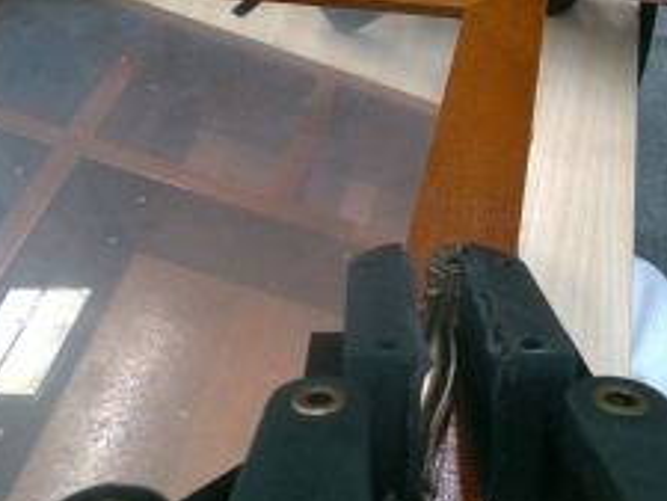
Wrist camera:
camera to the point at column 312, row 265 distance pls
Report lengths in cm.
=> Around 17.6 cm
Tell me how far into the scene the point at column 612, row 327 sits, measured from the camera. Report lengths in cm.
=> Around 26.3 cm
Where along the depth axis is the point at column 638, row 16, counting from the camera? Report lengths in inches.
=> Around 15.2 in
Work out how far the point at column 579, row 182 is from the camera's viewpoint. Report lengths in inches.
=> Around 11.9 in
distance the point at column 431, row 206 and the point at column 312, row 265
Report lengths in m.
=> Around 0.036 m
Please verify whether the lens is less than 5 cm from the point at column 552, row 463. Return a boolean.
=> False
